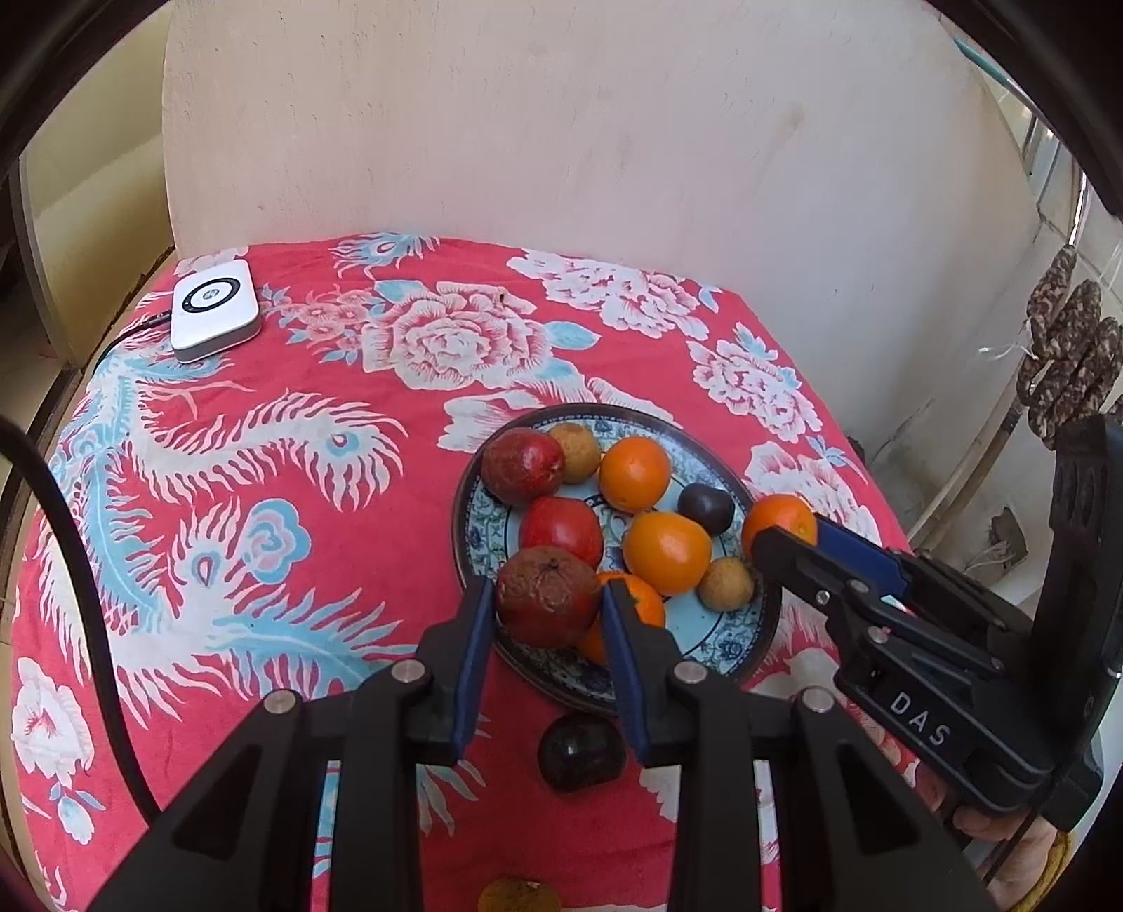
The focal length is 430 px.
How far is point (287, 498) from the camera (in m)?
0.155
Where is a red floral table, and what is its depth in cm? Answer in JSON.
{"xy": [211, 562], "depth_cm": 12.8}
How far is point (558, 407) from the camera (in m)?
0.203
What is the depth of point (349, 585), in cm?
14.3
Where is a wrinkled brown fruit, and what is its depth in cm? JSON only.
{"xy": [548, 597], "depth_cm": 10.8}
